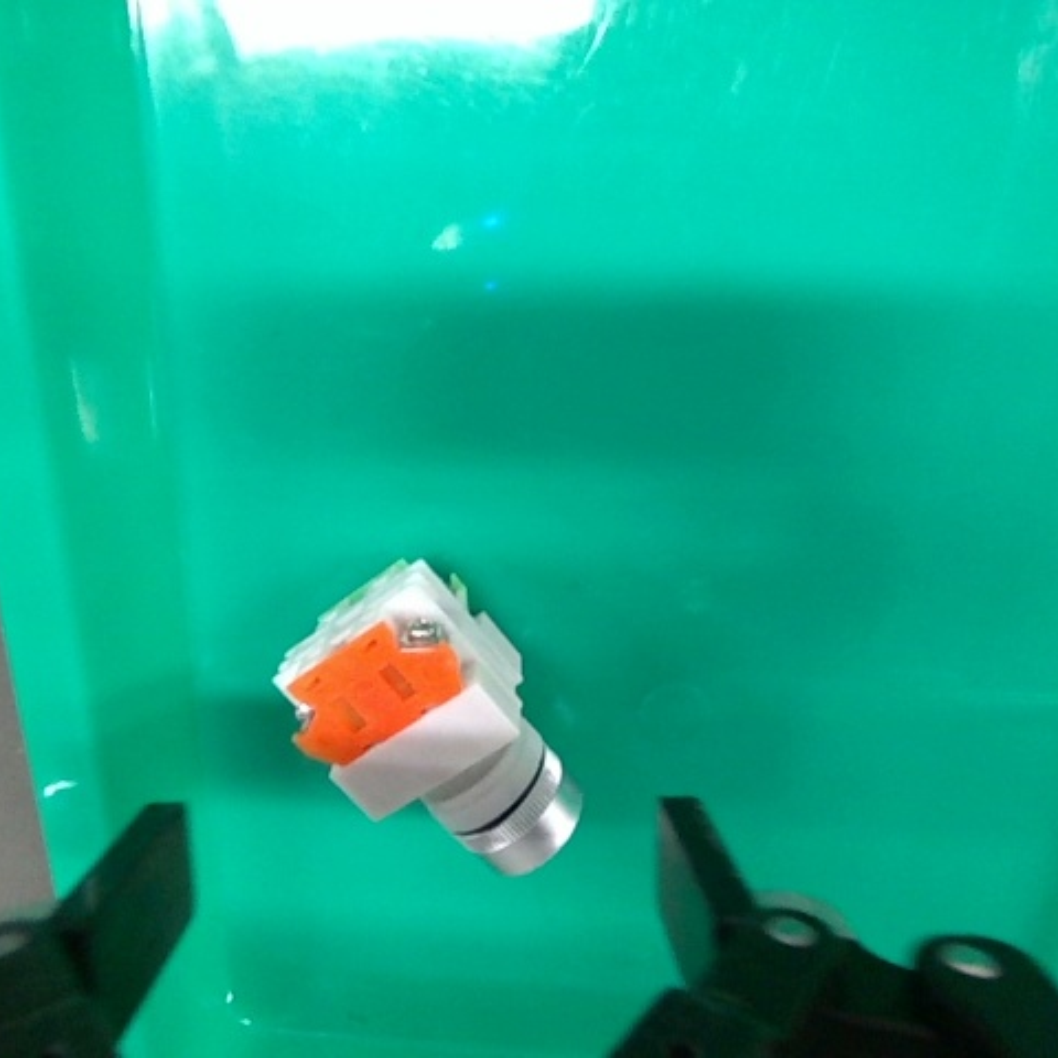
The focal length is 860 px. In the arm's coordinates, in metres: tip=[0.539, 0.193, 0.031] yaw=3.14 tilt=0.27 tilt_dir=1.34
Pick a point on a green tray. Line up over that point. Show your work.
Green tray: pixel (735, 329)
Spot straight below the gripper: (432, 830)
Error right in the picture ≈ 0.058 m
Error up in the picture ≈ 0.095 m
Picture right, in the arm's axes = (cos(yaw), sin(yaw)) = (cos(3.14), sin(3.14)) = (-1.000, 0.002)
Picture up, in the arm's axes = (-sin(yaw), cos(yaw)) = (-0.002, -1.000)
Move = error right * picture right + error up * picture up = 0.058 * (-1.000, 0.002) + 0.095 * (-0.002, -1.000) = (-0.058, -0.095) m
New position = tip + move = (0.539, 0.193) + (-0.058, -0.095) = (0.481, 0.098) m
Length of the move = sqrt((-0.058)^2 + (-0.095)^2) = 0.111 m
Lined up before moving (within 0.02 m)? 0.111 >= 0.02, so no
